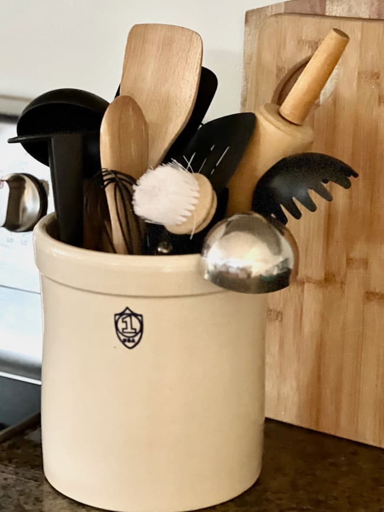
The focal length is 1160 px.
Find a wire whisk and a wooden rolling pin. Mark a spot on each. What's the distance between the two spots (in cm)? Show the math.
Wire whisk: at (120, 209), depth ≈ 94.0 cm
Wooden rolling pin: at (285, 124), depth ≈ 93.9 cm
Offset in the image plane ≈ 15.1 cm
Depth offset = 94.0 - 93.9 = 0.1 cm
Distance = √(offset in the image plane² + depth offset²) = √(15.1² + 0.1²) = 15.1 cm
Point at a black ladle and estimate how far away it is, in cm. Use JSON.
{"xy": [65, 149], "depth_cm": 95.3}
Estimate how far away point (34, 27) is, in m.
1.248
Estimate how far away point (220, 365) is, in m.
0.943
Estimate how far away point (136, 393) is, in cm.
93.2
